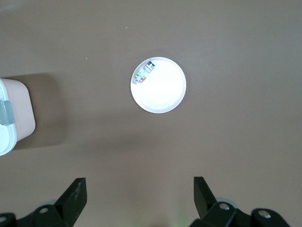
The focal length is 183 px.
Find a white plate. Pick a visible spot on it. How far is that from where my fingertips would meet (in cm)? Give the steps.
Where the fingertips would meet: at (139, 180), depth ≈ 16.4 cm
White plate: at (165, 97), depth ≈ 62.5 cm
Forward = object depth - fingertip depth = 62.5 - 16.4 = 46.1 cm
Right of the fingertips ≈ 5.6 cm
Down from the fingertips ≈ -11.8 cm
Total distance = √(forward² + right² + down²) = √(46.1² + 5.6² + (-11.8)²) = 47.9 cm
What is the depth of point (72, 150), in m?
0.665
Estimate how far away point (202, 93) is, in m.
0.626
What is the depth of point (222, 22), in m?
0.588
